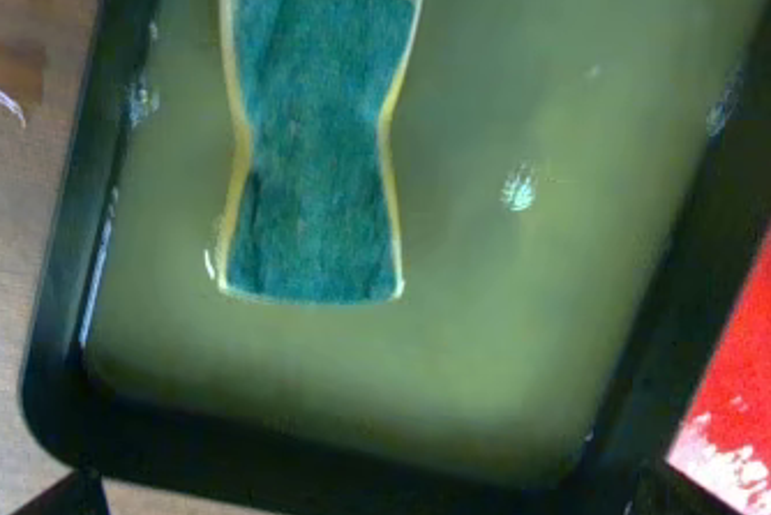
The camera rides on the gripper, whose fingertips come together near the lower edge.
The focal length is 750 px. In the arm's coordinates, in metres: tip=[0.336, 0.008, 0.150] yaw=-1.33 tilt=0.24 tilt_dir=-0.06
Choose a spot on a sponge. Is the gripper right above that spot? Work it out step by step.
Sponge: pixel (315, 19)
Spot straight below the gripper: (341, 268)
Error right in the picture ≈ -0.007 m
Error up in the picture ≈ 0.067 m
Picture right, in the arm's axes = (cos(yaw), sin(yaw)) = (cos(-1.33), sin(-1.33)) = (0.238, -0.971)
Picture up, in the arm's axes = (-sin(yaw), cos(yaw)) = (0.971, 0.238)
Move = error right × picture right + error up × picture up = -0.007 × (0.238, -0.971) + 0.067 × (0.971, 0.238) = (0.063, 0.023) m
New position = tip + move = (0.336, 0.008) + (0.063, 0.023) = (0.399, 0.031) m
Length of the move = √(0.063² + 0.023²) = 0.067 m
Lined up (within 0.02 m)? 0.067 ≥ 0.02, so no
